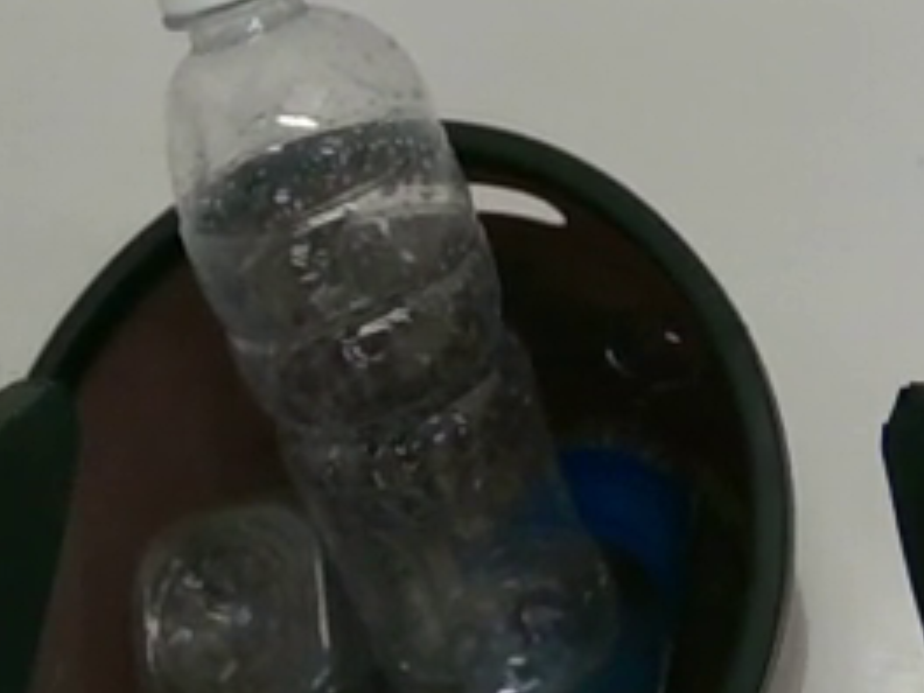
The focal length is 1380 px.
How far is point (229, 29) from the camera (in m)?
0.278
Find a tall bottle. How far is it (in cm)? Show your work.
Position in the image: (330, 236)
Opposite edges: (236, 356), (486, 246)
Apparent size = sqrt((486 - 236)**2 + (356 - 246)**2) = 273 px
Physical size ~ 6.1 cm
Distance = focal length * physical size / apparent size = 1380 * 6.1 / 273 = 30.8 cm
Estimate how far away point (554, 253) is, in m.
0.375
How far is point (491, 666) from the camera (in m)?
0.332
